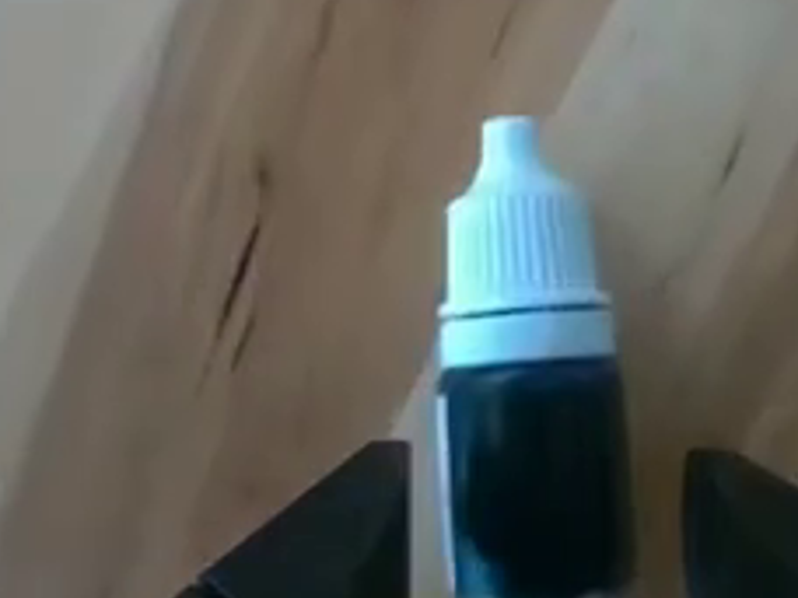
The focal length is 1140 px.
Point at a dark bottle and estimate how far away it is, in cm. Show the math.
Pixel: (537, 512)
Edges: (442, 367), (613, 359)
Size in the image = √((613 - 442)² + (367 - 359)²) = 171 px
Physical size ≈ 1.7 cm
Depth = focal length · physical size / size in the image = 1140 · 1.7 / 171 = 11.3 cm
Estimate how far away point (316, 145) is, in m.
0.133
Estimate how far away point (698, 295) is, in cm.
13.3
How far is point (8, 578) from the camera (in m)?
0.131
